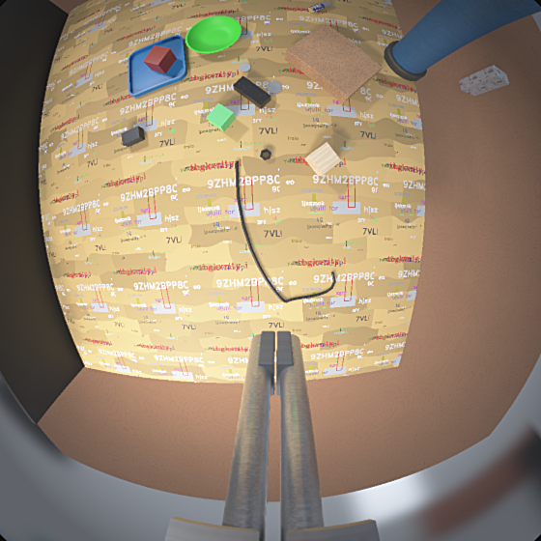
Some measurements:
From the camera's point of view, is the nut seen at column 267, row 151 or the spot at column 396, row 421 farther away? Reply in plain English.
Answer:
The spot at column 396, row 421 lies farther out.
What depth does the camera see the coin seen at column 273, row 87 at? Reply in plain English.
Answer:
Estimated at 298 mm.
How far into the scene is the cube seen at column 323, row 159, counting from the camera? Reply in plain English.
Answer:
The camera is 306 mm from the cube seen at column 323, row 159.
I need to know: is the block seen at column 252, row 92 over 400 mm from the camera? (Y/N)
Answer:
N.
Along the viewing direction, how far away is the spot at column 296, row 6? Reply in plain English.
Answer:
It's roughly 237 mm from the lens.
